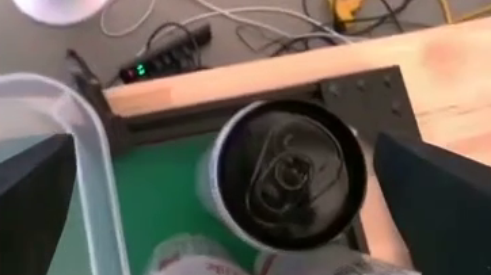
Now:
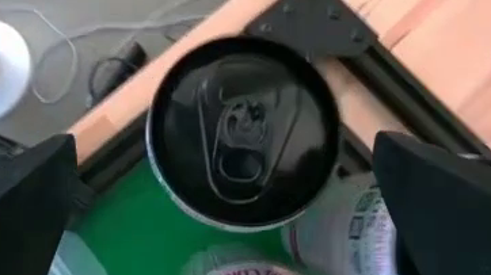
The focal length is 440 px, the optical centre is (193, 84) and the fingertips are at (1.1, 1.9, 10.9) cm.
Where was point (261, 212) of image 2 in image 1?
[267, 235]
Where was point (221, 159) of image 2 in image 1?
[263, 185]
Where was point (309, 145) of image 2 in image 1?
[330, 209]
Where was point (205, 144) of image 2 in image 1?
[257, 168]
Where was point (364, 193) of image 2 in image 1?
[345, 264]
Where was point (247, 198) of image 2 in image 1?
[265, 221]
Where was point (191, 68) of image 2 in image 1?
[273, 109]
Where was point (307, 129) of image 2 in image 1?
[334, 197]
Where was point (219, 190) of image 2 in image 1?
[249, 205]
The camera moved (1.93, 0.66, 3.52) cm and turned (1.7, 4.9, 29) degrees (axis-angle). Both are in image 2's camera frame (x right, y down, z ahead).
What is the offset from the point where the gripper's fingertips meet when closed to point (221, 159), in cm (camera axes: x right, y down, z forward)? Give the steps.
Match in image 1: (263, 185)
Lens distortion: small
Without the rotation = (263, 185) rotated by (-1.7, -4.9, -29) degrees = (270, 160)
Parallax in x = 270 - 221 = 49 px
Pixels from centre = 270 - 193 = 77 px
Depth = (focal length · move right - pixels from centre · move ahead) / parallax = (440 · 1.93 - 77 · 3.52) / 49 = (849.2 - 271.04) / 49 = 578.16 / 49 = 11.8 cm
Right of the camera = (x - centre x) · depth / focal length = (221 - 193) · 11.8 / 440 = 0.8 cm
Down from the camera = (y - centre y) · depth / focal length = (159 - 84) · 11.8 / 440 = 2.0 cm
Offset = (right, down, depth) - fingertips = (0.8, 2.0, 11.8) - (1.1, 1.9, 10.9) = (-0.3, 0.1, 0.9) cm
If I closed now, would that point be between the fingertips? maybe
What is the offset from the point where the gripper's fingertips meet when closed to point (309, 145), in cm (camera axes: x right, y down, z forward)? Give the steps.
Match in image 1: (330, 209)
Lens distortion: small
Without the rotation = (330, 209) rotated by (-1.7, -4.9, -29) degrees = (337, 148)
Parallax in x = 337 - 309 = 28 px
Pixels from centre = 337 - 193 = 144 px
Depth = (focal length · move right - pixels from centre · move ahead) / parallax = (440 · 1.93 - 144 · 3.52) / 28 = (849.2 - 506.88) / 28 = 342.32 / 28 = 12.2 cm
Right of the camera = (x - centre x) · depth / focal length = (309 - 193) · 12.2 / 440 = 3.2 cm
Down from the camera = (y - centre y) · depth / focal length = (145 - 84) · 12.2 / 440 = 1.7 cm
Offset = (right, down, depth) - fingertips = (3.2, 1.7, 12.2) - (1.1, 1.9, 10.9) = (2.1, -0.2, 1.3) cm
If I closed now, would that point be between the fingertips? maybe
